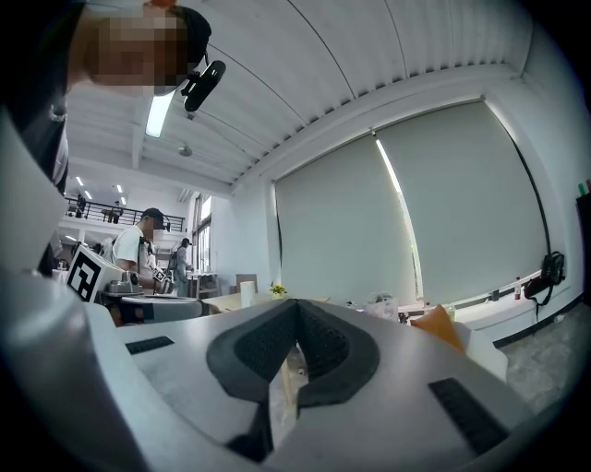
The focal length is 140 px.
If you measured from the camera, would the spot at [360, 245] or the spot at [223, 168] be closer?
The spot at [360, 245]

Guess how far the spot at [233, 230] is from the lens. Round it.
9 ft

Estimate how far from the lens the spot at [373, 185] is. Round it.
5 ft

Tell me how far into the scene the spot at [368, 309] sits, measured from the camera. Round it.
4 ft

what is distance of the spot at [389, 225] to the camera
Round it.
4 ft

